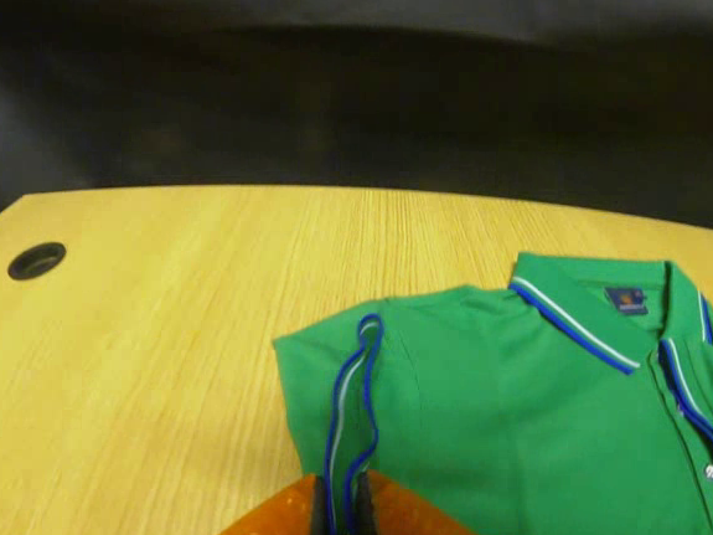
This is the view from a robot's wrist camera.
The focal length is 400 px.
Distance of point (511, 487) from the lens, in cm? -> Approx. 13.1 cm.
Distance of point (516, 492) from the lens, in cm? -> Approx. 13.0 cm.
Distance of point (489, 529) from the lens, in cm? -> Approx. 11.4 cm.
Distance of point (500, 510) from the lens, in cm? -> Approx. 12.3 cm.
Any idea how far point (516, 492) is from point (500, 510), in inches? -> Approx. 0.5 in.
